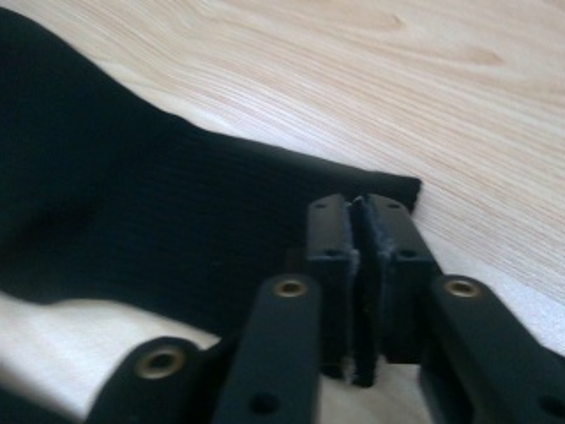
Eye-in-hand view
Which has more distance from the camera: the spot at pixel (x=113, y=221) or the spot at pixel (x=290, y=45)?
the spot at pixel (x=290, y=45)

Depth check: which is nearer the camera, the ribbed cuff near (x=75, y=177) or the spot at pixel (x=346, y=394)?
the spot at pixel (x=346, y=394)

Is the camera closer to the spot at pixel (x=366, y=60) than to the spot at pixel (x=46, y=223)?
no

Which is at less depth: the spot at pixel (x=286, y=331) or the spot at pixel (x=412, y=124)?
the spot at pixel (x=286, y=331)

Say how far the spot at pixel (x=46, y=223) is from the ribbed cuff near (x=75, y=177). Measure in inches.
1 in

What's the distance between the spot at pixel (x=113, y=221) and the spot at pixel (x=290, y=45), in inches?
5 in

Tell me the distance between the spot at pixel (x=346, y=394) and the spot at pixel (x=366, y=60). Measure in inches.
6 in

